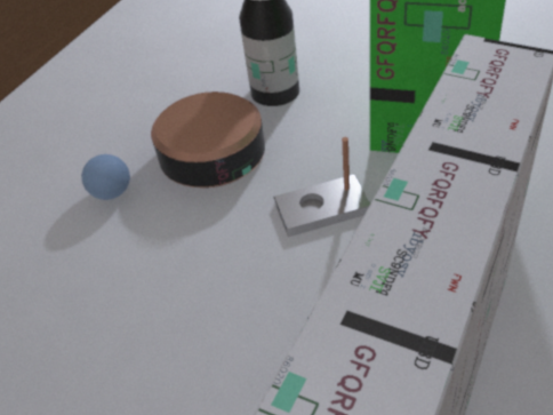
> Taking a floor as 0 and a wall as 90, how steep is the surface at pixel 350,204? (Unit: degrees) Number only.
1
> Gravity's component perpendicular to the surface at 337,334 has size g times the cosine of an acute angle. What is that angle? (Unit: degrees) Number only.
0
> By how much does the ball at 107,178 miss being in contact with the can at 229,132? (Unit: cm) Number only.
2
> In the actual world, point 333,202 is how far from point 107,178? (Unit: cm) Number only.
16
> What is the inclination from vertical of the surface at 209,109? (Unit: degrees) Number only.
90
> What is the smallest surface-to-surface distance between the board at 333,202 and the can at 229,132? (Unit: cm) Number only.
4
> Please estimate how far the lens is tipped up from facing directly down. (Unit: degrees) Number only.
45
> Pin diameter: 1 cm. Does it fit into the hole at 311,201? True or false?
True.
